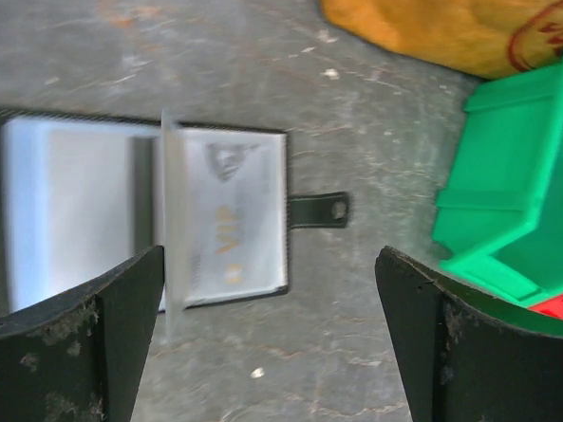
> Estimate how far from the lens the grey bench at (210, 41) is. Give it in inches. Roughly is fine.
Approx. 8 inches.
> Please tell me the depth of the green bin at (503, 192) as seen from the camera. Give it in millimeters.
Approx. 266 millimeters.
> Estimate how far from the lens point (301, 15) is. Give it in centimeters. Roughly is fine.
Approx. 24 centimeters.
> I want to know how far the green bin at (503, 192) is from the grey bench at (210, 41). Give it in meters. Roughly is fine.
Approx. 0.22 meters.
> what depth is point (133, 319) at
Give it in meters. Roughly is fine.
Approx. 0.12 meters.
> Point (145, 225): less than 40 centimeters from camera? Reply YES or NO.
YES.
